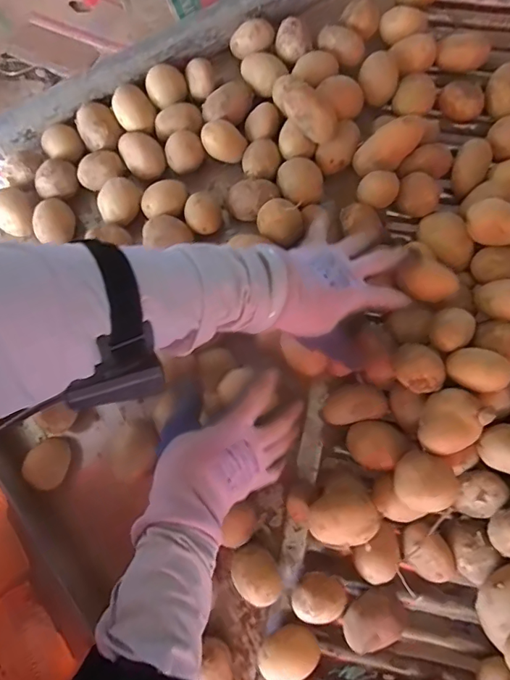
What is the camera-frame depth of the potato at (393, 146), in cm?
51.8
